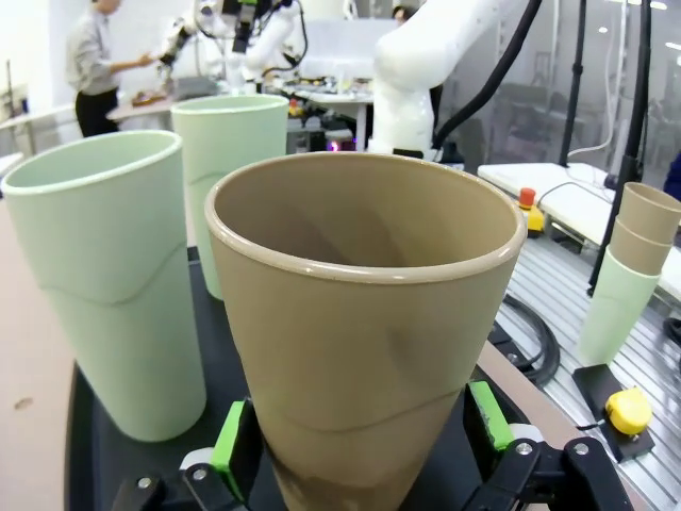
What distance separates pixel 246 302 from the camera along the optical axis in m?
0.073

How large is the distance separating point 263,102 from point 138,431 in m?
0.251

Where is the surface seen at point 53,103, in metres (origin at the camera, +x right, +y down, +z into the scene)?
(-2.517, -1.396, 2.558)

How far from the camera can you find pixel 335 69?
6.591ft

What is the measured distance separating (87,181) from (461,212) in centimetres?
12.1

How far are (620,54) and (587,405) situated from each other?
259.7cm

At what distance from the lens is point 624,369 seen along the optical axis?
0.430 meters

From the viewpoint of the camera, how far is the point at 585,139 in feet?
7.609

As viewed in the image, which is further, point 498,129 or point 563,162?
point 498,129

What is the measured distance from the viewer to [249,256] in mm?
64

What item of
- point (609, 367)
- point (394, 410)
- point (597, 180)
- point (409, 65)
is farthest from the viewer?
point (597, 180)

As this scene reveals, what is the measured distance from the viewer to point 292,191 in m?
0.115

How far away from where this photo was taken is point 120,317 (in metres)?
0.144

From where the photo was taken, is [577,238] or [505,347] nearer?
[505,347]

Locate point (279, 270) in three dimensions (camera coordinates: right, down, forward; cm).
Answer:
(-1.0, 0.1, 6.2)

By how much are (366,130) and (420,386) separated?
8.230 ft

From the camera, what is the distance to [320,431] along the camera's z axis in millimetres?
86

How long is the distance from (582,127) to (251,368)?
119.88 inches

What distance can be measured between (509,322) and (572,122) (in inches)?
34.43

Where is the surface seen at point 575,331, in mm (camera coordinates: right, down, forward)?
(364, 107, 516)

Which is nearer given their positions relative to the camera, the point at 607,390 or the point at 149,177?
the point at 149,177

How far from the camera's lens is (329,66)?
6.604ft

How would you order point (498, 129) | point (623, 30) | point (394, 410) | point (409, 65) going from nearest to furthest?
point (394, 410) < point (409, 65) < point (623, 30) < point (498, 129)
